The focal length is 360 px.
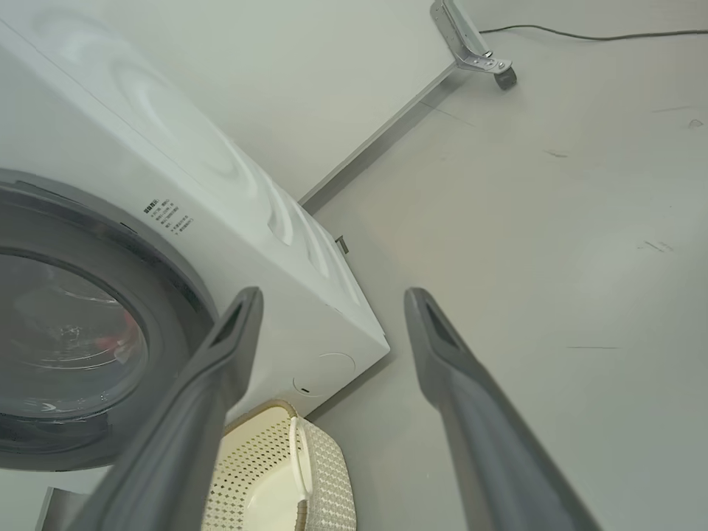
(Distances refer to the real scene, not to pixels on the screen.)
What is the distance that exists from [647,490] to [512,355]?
0.674 ft

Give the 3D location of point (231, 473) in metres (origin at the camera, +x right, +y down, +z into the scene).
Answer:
(-0.224, 0.380, 0.611)

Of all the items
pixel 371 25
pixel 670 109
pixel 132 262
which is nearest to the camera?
pixel 132 262

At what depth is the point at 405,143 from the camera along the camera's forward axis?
1056mm

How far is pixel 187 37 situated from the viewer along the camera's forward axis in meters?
0.777

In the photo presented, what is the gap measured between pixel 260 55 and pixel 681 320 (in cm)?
90.4

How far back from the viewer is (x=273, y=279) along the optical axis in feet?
1.531

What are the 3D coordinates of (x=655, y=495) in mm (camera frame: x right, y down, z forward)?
(294, 225, 348)

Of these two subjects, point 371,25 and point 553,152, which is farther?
point 371,25

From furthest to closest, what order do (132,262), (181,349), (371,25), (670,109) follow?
(371,25) → (670,109) → (181,349) → (132,262)

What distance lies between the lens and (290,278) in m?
0.477

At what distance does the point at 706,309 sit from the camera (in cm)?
42.3

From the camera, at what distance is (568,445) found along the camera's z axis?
1.369ft

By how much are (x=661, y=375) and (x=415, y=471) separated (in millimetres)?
316

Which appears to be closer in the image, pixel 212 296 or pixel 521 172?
pixel 212 296

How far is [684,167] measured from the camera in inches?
21.31

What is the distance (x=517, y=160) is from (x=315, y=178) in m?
0.522

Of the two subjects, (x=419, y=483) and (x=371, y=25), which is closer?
(x=419, y=483)

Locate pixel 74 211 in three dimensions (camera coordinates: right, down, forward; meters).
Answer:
(-0.271, -0.054, 0.324)

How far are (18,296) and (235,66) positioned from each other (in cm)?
67.3

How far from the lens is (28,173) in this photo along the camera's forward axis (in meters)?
0.324

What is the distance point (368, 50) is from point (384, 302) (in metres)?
0.622

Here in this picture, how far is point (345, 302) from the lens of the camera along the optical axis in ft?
1.926
